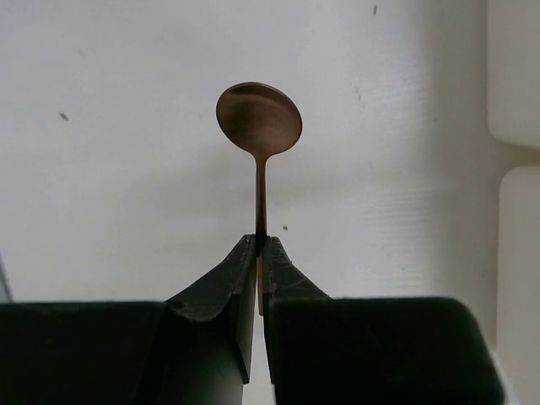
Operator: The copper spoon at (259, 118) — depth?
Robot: 129 millimetres
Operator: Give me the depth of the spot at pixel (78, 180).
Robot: 251 millimetres
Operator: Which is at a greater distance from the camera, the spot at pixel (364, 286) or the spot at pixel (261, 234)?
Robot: The spot at pixel (364, 286)
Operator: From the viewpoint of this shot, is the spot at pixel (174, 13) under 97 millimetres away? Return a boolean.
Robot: False
